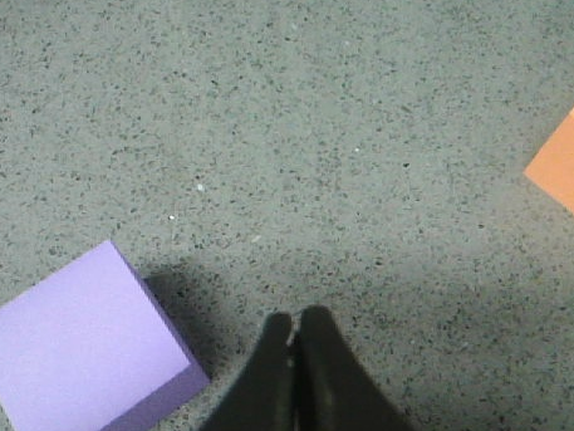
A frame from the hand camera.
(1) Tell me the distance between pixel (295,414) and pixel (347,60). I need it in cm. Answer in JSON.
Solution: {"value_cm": 27.3}
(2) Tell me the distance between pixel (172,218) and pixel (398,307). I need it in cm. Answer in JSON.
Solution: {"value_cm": 11.9}
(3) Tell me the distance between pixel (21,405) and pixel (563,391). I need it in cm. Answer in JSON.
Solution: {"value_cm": 22.5}
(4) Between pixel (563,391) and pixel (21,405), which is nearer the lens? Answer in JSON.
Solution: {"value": "pixel (21,405)"}
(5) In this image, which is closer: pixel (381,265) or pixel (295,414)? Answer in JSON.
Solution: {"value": "pixel (295,414)"}
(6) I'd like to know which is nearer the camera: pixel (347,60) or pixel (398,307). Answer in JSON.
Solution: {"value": "pixel (398,307)"}
